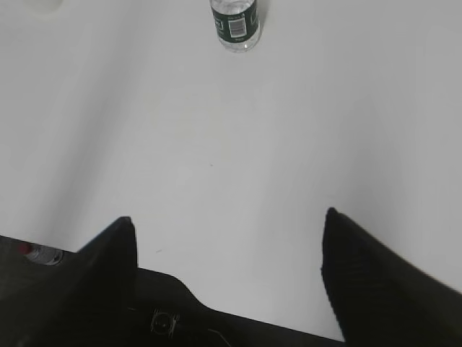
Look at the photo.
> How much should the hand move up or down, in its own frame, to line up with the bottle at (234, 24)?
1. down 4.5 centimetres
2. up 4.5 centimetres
2
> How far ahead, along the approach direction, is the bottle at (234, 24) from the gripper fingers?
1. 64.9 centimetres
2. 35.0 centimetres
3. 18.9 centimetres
2
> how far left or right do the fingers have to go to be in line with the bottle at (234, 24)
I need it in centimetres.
Right 1.4 centimetres
